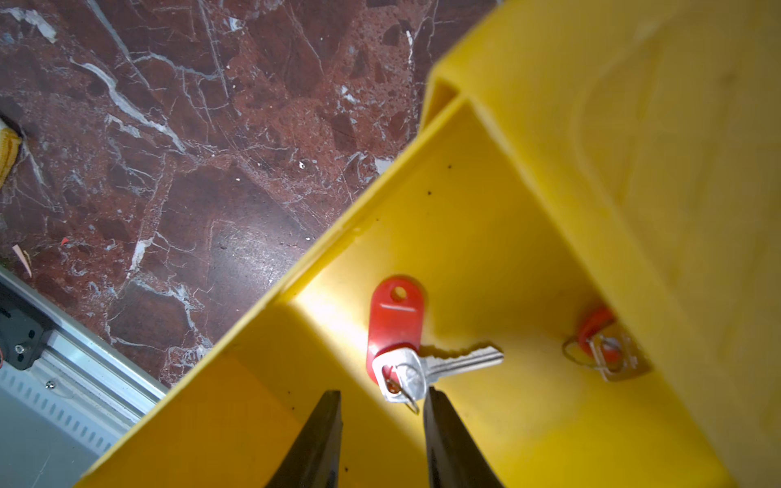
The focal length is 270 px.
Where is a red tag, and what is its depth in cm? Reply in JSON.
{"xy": [397, 299], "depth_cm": 11.3}
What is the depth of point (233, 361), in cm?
13.0
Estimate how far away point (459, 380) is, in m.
0.12
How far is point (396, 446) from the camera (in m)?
0.13
